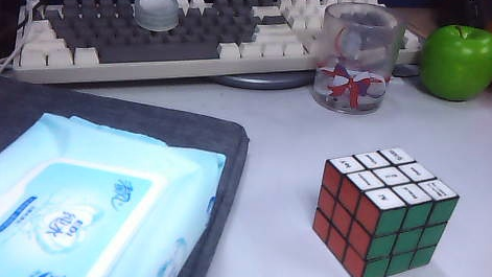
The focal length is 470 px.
Question: For a 200 mm opening, is the cube near (384, 210) narrow enough? Write 1 for yes and 0 for no.
Answer: 1

Question: Estimate the camera's range to the green apple near (461, 55).
Answer: 498 mm

Question: How far is the cube near (384, 210) from me, looking through this camera?
Answer: 264 mm

